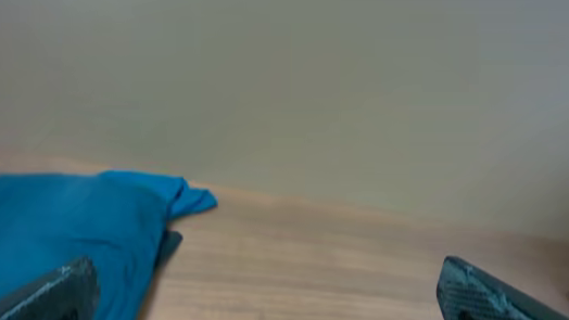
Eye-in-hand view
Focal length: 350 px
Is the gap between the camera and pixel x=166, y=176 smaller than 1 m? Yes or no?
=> yes
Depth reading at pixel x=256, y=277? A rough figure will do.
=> 0.47 m
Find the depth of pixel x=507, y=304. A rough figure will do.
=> 0.07 m
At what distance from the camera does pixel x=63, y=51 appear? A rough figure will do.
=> 0.53 m
